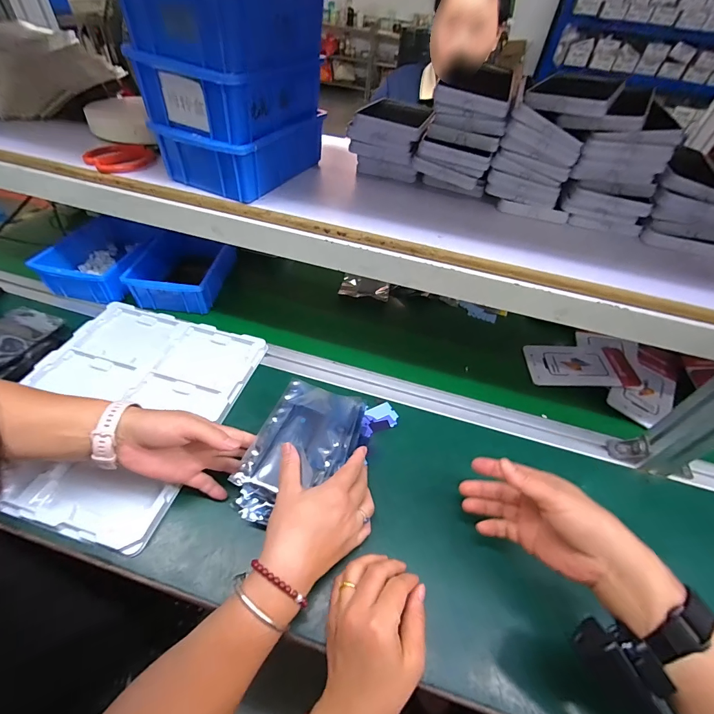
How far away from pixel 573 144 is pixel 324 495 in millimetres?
465

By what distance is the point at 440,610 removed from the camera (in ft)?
1.193

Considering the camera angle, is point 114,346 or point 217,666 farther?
point 114,346

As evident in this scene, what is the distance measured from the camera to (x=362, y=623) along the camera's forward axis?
0.965 feet

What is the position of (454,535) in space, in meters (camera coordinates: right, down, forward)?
(0.112, 0.204, 0.414)

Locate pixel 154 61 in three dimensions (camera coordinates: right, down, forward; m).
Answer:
(-0.195, -0.284, 0.347)

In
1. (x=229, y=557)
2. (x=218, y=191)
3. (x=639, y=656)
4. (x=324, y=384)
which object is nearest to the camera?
(x=639, y=656)

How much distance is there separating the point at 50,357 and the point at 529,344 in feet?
2.458

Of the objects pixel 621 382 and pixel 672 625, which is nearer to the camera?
pixel 672 625

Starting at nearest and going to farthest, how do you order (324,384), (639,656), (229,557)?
(639,656)
(229,557)
(324,384)

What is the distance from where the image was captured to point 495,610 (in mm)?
369

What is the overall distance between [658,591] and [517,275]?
298 millimetres

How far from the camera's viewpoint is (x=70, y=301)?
60.1cm

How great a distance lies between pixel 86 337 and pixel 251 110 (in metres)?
0.413

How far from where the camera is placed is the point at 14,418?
30.9cm

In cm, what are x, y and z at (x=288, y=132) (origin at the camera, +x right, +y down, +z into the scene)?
(-8.4, -27.6, 44.5)

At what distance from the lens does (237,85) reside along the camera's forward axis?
33.8cm

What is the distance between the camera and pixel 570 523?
30.7 centimetres

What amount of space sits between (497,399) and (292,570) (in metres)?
0.407

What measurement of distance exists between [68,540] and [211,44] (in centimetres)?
49.6

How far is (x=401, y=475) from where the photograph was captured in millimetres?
456

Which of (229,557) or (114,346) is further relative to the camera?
(114,346)

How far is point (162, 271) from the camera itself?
635 mm
